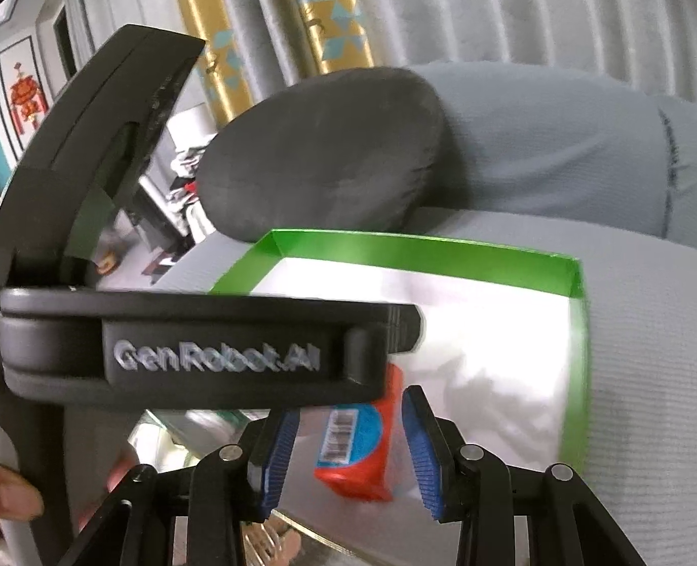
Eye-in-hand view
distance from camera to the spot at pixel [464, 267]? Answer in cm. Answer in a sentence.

The z-distance from the camera to the spot at pixel [464, 267] is 22.1cm.

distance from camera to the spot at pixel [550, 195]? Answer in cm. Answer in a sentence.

The z-distance from the camera to the spot at pixel [550, 195] is 36.3cm.

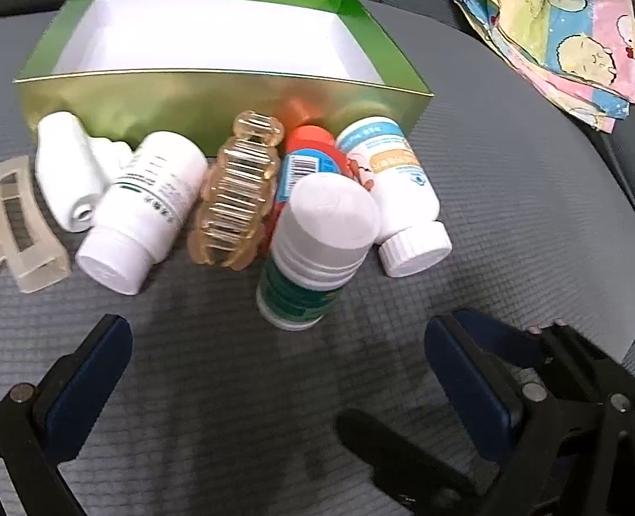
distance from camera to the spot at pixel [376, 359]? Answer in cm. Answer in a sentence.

The z-distance from the camera to the spot at pixel [376, 359] is 18.9cm.

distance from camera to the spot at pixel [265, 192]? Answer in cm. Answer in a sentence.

The z-distance from the camera to the spot at pixel [265, 192] is 18.2cm.

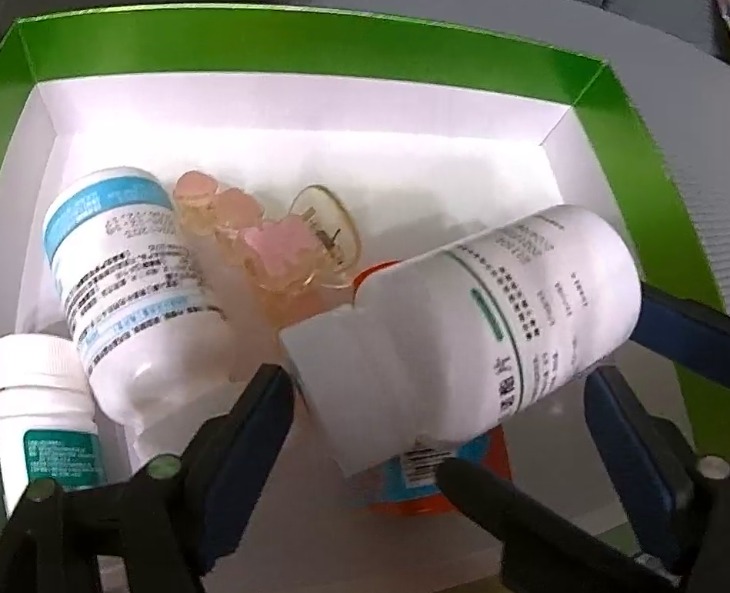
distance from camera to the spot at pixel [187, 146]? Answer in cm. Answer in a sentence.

The z-distance from the camera to the spot at pixel [187, 146] is 19.6cm.

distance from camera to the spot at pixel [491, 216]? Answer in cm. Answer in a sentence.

The z-distance from the camera to the spot at pixel [491, 216] is 21.7cm.

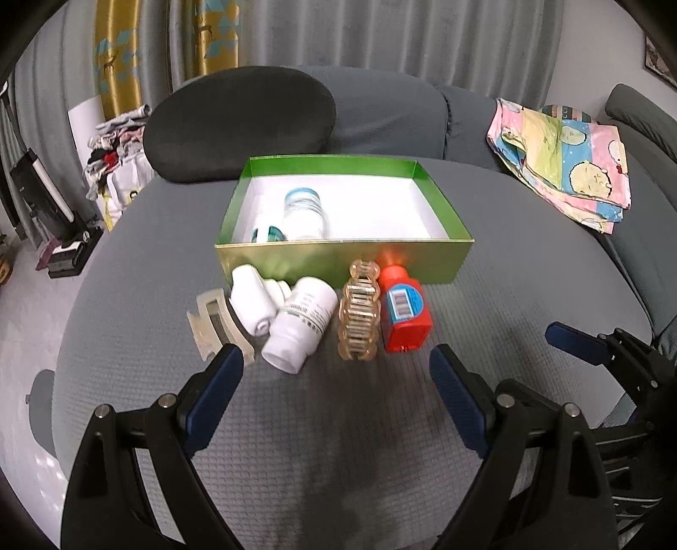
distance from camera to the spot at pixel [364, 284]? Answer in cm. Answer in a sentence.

The z-distance from the camera to the spot at pixel [364, 284] is 24.5cm.

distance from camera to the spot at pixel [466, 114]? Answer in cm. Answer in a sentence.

The z-distance from the camera to the spot at pixel [466, 114] is 55.8cm.

